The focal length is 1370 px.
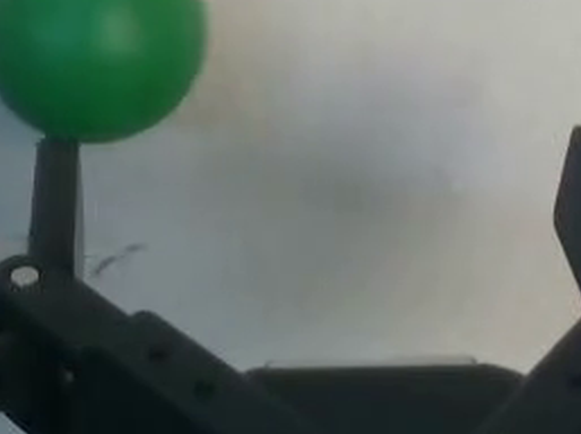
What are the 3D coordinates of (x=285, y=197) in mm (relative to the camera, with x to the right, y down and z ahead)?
(-1, -4, 317)

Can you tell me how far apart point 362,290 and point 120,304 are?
58mm

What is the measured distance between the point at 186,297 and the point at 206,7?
74mm

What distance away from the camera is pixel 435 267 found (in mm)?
331

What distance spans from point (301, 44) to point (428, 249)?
0.062m

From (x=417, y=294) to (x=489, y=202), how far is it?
0.029m

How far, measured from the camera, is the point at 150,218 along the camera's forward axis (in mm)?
318

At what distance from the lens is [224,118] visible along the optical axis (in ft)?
1.003

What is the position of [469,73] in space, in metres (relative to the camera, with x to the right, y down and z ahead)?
(0.038, -0.030, 0.304)

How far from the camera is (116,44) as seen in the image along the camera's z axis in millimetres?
250

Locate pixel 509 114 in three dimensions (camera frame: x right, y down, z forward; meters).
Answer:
(0.047, -0.022, 0.310)

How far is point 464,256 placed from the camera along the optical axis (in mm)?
329

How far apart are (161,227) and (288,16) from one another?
58 millimetres

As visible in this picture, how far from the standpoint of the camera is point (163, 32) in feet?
0.834

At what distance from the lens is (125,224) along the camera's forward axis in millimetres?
318

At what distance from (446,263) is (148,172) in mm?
74

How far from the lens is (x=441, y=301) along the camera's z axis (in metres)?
0.336

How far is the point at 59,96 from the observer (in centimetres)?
25.4
